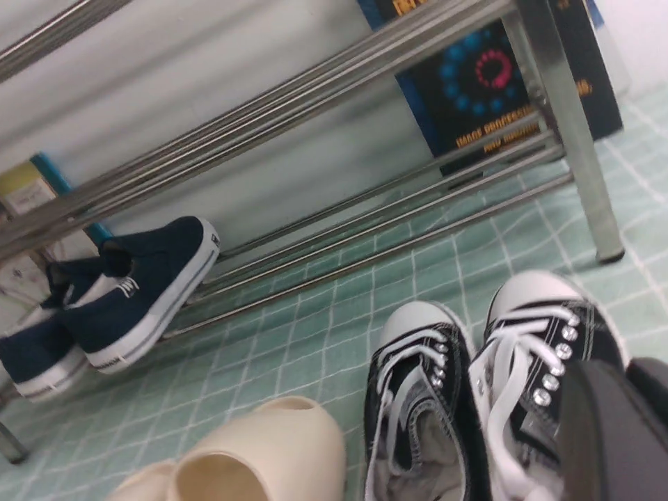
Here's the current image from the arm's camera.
Operator: I want to know how far the spot at column 27, row 481 is from the camera. Round it.
Robot: Approx. 65 cm
Operator: For the log: distance between the spot at column 664, row 62 and the spot at column 27, row 481? Round it.
Robot: Approx. 84 cm
Operator: Need the camera-distance difference: the spot at column 154, row 111 minus the spot at column 625, row 137. Round it.
Robot: Approx. 11 cm
Operator: If I'm looking through this camera, how far away is the spot at column 113, row 257? Round it.
Robot: Approx. 72 cm
